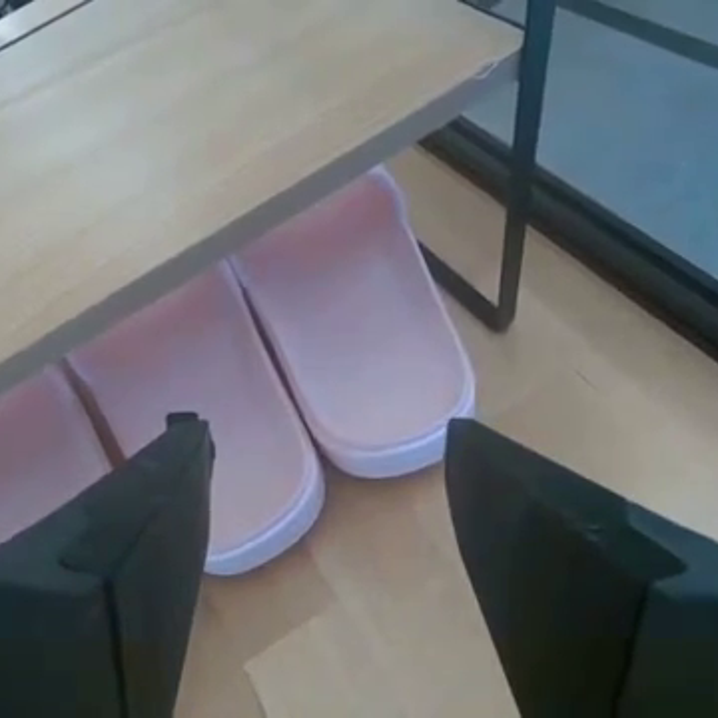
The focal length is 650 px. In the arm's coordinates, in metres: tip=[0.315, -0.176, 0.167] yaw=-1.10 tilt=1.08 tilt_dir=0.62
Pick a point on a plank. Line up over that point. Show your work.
Plank: pixel (28, 180)
Where the gripper would land: (417, 697)
Error right in the image ≈ -0.110 m
Error up in the image ≈ 0.152 m
Image right, in the arm's axes = (cos(yaw), sin(yaw)) = (cos(-1.10), sin(-1.10)) = (0.454, -0.891)
Image up, in the arm's axes = (-sin(yaw), cos(yaw)) = (0.891, 0.454)
Move = error right × image right + error up × image up = -0.110 × (0.454, -0.891) + 0.152 × (0.891, 0.454) = (0.085, 0.167) m
New position = tip + move = (0.315, -0.176) + (0.085, 0.167) = (0.400, -0.009) m
Distance to move = √(0.085² + 0.167²) = 0.187 m
Lined up to begin with (within 0.02 m)? 0.187 ≥ 0.02, so no
